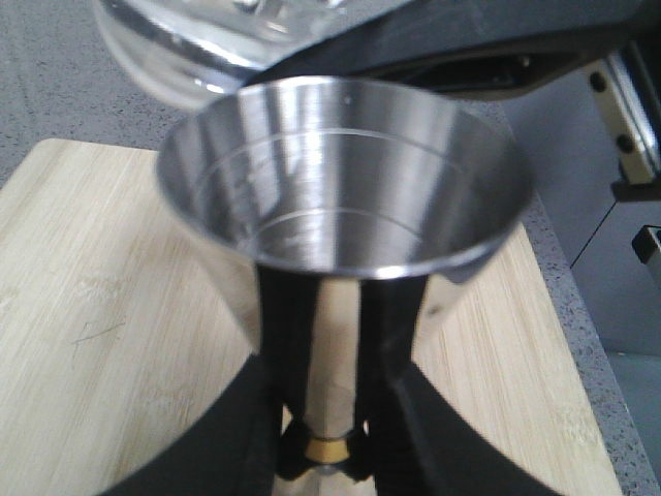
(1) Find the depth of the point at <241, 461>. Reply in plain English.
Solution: Somewhere near 67 millimeters.
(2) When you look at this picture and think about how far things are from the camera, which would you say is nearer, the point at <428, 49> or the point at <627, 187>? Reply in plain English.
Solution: The point at <428, 49>, by the look of it.
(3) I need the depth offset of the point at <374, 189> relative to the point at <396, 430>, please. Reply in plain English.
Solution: Roughly 24 millimeters farther from the camera.
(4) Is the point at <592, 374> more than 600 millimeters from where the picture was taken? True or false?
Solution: false
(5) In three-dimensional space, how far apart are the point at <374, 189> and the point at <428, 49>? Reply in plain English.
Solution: Best guess: 29 millimeters.
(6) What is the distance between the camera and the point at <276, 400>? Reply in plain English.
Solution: 86 millimeters or so.
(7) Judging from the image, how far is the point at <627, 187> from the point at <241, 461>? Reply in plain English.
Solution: That's roughly 98 millimeters.
